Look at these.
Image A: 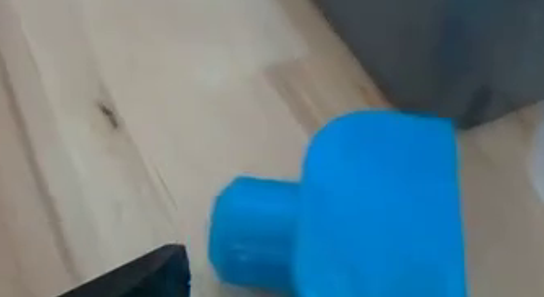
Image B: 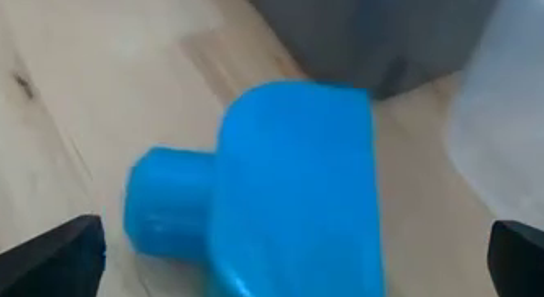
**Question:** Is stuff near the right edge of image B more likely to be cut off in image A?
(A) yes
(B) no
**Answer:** A

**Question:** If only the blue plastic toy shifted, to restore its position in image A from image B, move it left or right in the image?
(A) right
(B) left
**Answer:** A

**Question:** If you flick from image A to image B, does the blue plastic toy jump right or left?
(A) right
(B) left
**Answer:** B

